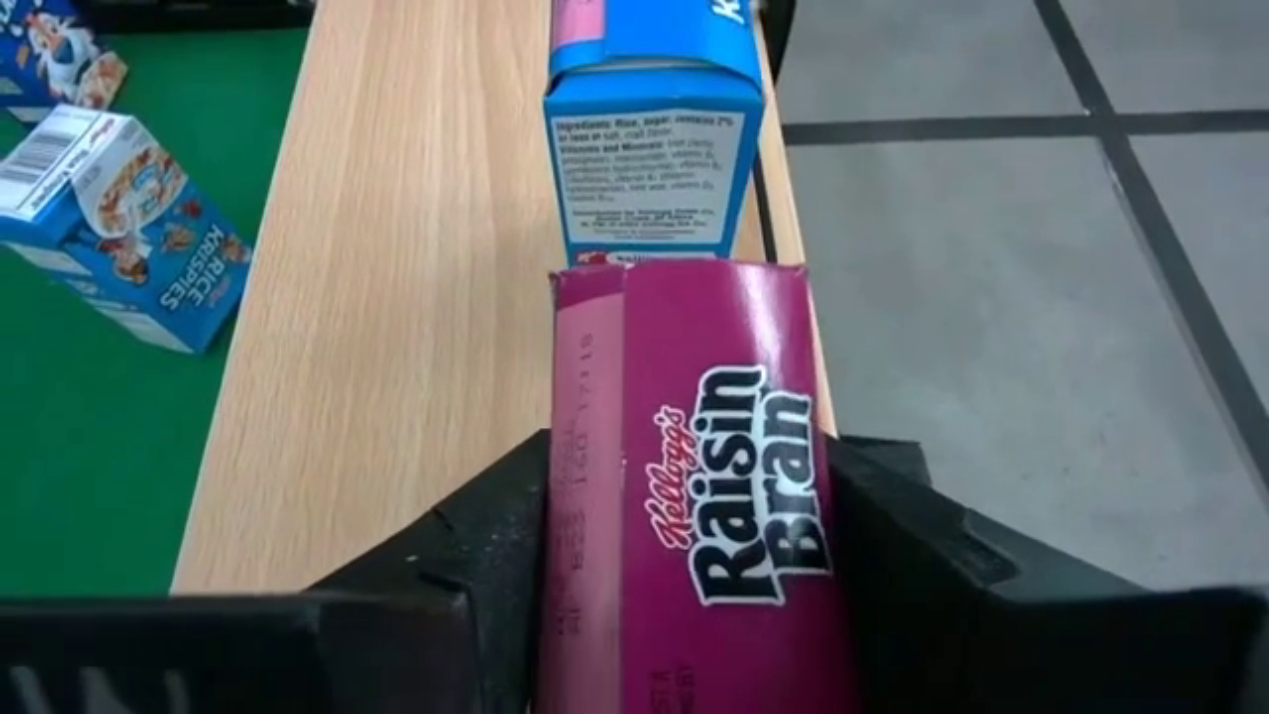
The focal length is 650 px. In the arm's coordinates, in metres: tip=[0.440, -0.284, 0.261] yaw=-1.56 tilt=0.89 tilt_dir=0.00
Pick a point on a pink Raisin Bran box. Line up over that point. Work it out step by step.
Pink Raisin Bran box: pixel (685, 498)
Going straight down, the gripper lands at: (693, 460)
Offset right in the picture ≈ -0.004 m
Offset up in the picture ≈ -0.015 m
Picture right, in the arm's axes = (cos(yaw), sin(yaw)) = (cos(-1.56), sin(-1.56)) = (0.011, -1.000)
Picture up, in the arm's axes = (-sin(yaw), cos(yaw)) = (1.000, 0.011)
Move = offset right · picture right + offset up · picture up = -0.004 · (0.011, -1.000) + (-0.015) · (1.000, 0.011) = (-0.015, 0.004) m
New position = tip + move = (0.440, -0.284) + (-0.015, 0.004) = (0.425, -0.280) m
Distance to move = √((-0.015)² + 0.004²) = 0.016 m
Lined up to begin with (within 0.02 m)? 0.016 < 0.02, so yes
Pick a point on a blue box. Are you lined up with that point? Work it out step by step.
Blue box: pixel (653, 139)
Going straight down, the gripper lands at: (693, 460)
Offset right in the picture ≈ -0.006 m
Offset up in the picture ≈ 0.060 m
Picture right, in the arm's axes = (cos(yaw), sin(yaw)) = (cos(-1.56), sin(-1.56)) = (0.011, -1.000)
Picture up, in the arm's axes = (-sin(yaw), cos(yaw)) = (1.000, 0.011)
Move = offset right · picture right + offset up · picture up = -0.006 · (0.011, -1.000) + 0.060 · (1.000, 0.011) = (0.060, 0.007) m
New position = tip + move = (0.440, -0.284) + (0.060, 0.007) = (0.500, -0.277) m
Distance to move = √(0.060² + 0.007²) = 0.060 m
Lined up (within 0.02 m)? 0.060 ≥ 0.02, so no
